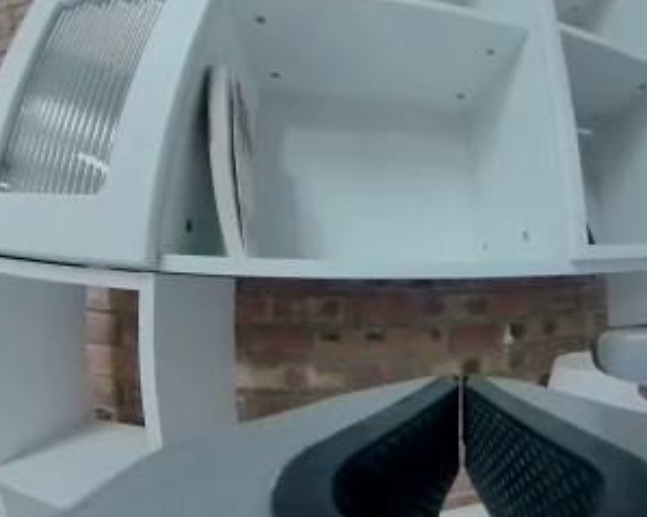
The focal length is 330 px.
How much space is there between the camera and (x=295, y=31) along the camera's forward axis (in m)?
0.394

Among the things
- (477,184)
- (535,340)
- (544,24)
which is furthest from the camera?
(535,340)

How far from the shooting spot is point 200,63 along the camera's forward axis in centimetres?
32.5

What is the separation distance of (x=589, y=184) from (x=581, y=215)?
1.148 ft

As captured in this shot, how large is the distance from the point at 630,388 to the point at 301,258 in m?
0.534

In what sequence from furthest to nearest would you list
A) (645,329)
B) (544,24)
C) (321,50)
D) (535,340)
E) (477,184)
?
(535,340) → (477,184) → (321,50) → (544,24) → (645,329)

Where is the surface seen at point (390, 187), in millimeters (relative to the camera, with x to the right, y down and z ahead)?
(108, -119, 535)

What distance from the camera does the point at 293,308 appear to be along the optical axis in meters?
0.596

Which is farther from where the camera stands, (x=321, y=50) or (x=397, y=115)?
(x=397, y=115)

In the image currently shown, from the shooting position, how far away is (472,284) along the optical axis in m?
0.575

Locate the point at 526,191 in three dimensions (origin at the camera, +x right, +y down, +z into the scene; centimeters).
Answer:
(24.4, -8.1, 34.0)

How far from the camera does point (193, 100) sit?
0.330 m

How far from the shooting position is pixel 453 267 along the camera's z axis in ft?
0.938

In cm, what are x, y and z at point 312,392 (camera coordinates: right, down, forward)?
(-2.7, 23.4, 58.5)

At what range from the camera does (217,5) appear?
0.325 meters

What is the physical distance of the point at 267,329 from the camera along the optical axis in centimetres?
59.7

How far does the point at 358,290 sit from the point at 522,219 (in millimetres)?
318

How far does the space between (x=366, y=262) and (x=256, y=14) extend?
343mm

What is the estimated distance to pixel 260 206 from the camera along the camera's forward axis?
547 mm

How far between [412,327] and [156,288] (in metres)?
0.422

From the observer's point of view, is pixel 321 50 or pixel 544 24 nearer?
pixel 544 24

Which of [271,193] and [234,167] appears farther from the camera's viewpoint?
[271,193]

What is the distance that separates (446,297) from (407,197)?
7.99 inches
